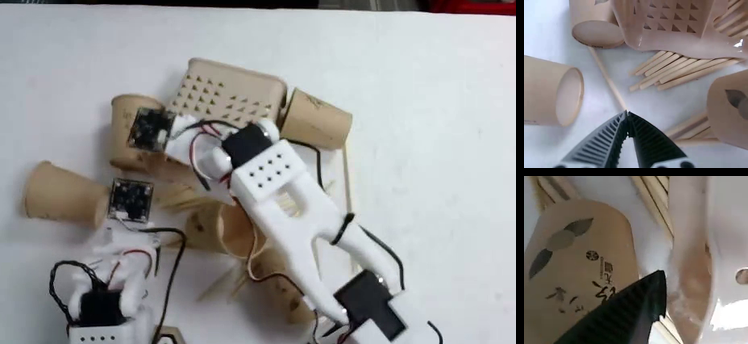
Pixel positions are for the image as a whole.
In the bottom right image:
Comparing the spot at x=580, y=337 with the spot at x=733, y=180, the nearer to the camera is the spot at x=580, y=337.
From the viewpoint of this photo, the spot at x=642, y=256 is 215mm away.
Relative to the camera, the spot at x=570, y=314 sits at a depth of 121mm.
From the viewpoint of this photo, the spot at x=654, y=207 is 203mm away.
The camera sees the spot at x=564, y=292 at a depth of 127mm.
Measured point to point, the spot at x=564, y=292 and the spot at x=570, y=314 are 10mm apart.
